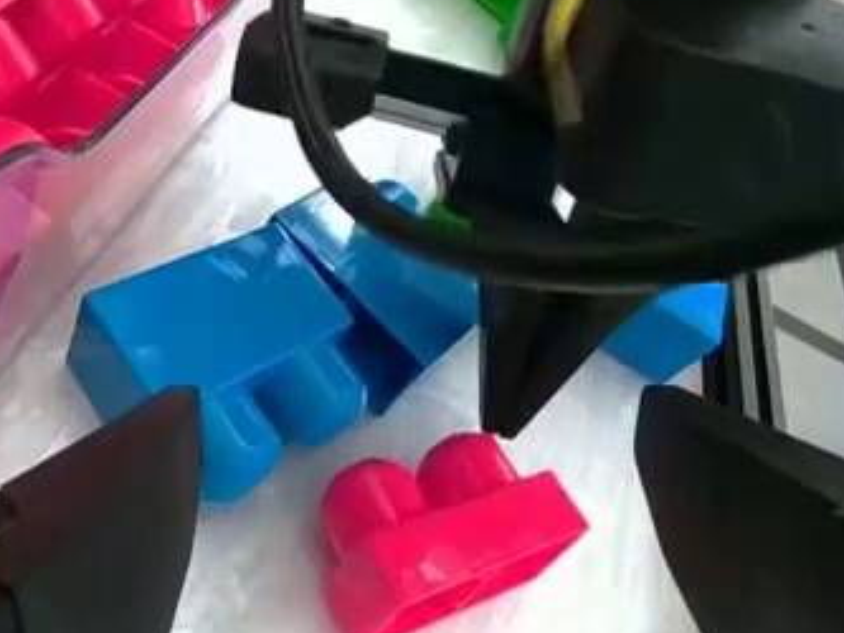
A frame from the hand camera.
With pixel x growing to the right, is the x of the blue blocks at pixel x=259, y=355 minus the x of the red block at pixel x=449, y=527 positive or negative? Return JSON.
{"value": "negative"}
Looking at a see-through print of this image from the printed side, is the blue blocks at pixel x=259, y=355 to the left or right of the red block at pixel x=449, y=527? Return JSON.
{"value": "left"}
